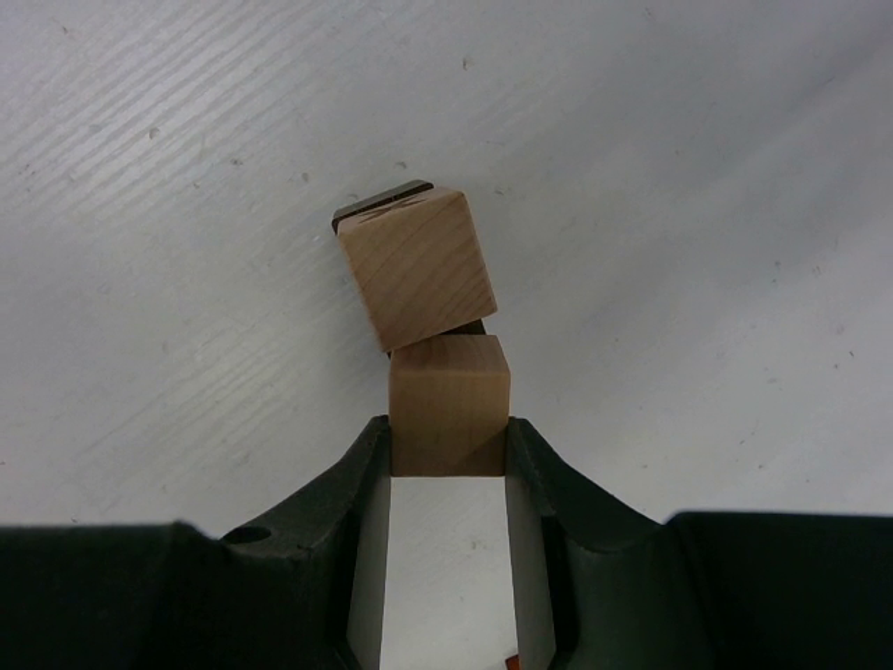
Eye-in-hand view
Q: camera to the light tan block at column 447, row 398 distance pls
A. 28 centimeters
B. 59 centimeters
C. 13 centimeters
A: C. 13 centimeters
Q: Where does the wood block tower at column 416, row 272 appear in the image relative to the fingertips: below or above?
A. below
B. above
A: B. above
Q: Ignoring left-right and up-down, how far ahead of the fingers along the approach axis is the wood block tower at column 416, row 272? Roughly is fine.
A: 1 centimeter
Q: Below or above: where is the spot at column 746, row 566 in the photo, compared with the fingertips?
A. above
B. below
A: B. below
